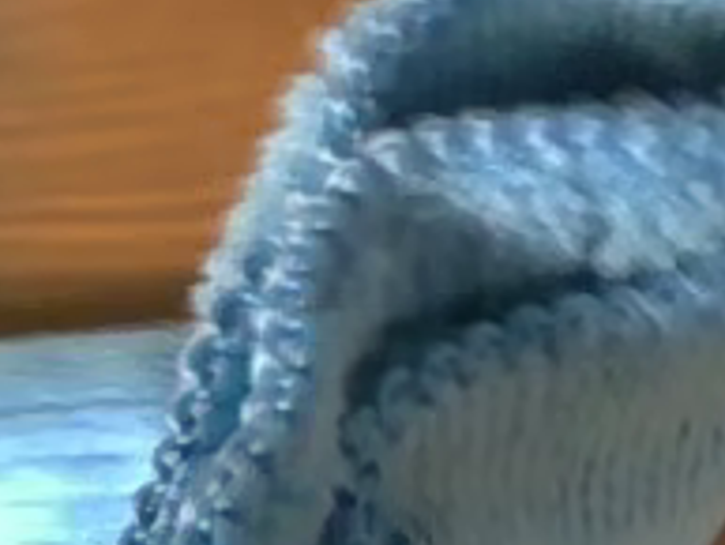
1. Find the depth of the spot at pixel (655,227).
Roughly 12.1 centimeters.
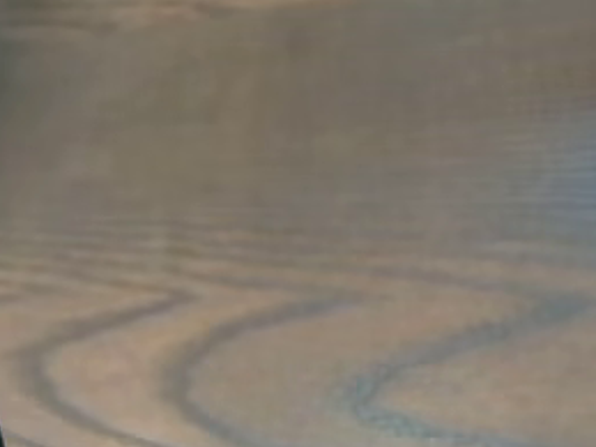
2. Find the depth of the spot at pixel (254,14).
Roughly 44.7 centimeters.
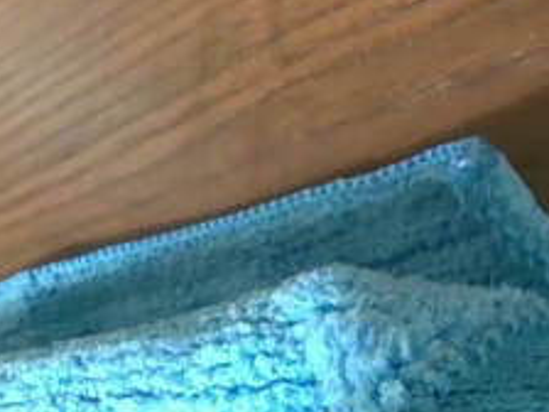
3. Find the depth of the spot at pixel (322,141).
Roughly 15.5 centimeters.
